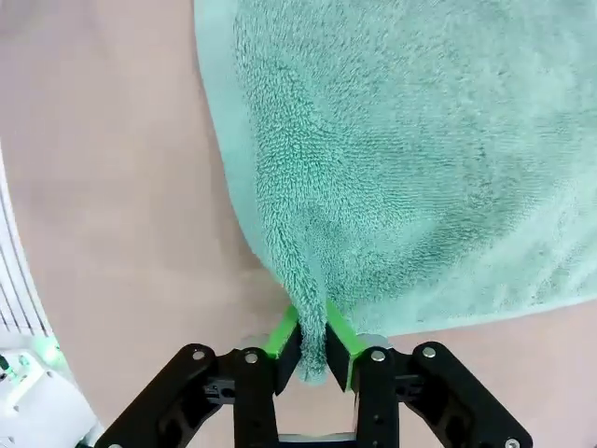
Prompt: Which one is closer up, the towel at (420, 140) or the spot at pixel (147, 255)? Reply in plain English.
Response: Looking at the towel at (420, 140) and the spot at pixel (147, 255), what sits nearer the lens is the towel at (420, 140).

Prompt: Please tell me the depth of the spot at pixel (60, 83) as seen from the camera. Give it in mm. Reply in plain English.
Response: The spot at pixel (60, 83) appears at a camera distance of 125 millimetres.

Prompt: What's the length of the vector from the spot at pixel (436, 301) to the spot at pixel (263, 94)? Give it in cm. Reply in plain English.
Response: Going straight from the spot at pixel (436, 301) to the spot at pixel (263, 94) covers 12.9 centimetres.

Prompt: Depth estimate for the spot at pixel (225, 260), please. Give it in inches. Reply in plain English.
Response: The camera sees the spot at pixel (225, 260) at a depth of 6.2 inches.

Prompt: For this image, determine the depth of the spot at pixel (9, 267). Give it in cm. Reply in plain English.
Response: Relative to the camera, the spot at pixel (9, 267) sits at a depth of 30.7 centimetres.

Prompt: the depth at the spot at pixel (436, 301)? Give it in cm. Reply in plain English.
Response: Relative to the camera, the spot at pixel (436, 301) sits at a depth of 16.4 centimetres.

